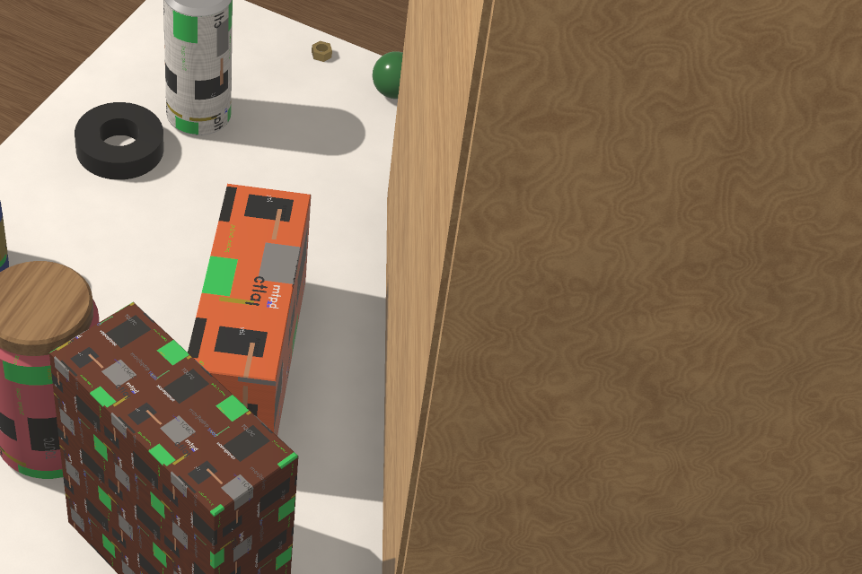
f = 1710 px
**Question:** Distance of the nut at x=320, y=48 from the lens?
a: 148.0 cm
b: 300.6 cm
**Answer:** a

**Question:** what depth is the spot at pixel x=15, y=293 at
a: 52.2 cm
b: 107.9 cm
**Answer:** b

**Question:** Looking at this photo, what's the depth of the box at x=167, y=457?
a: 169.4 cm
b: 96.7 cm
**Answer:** b

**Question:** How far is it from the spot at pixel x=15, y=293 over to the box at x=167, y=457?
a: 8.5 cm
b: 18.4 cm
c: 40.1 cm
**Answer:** b

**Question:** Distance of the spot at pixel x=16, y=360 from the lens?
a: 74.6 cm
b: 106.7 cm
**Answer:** b

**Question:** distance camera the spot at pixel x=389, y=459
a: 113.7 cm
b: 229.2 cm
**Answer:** a

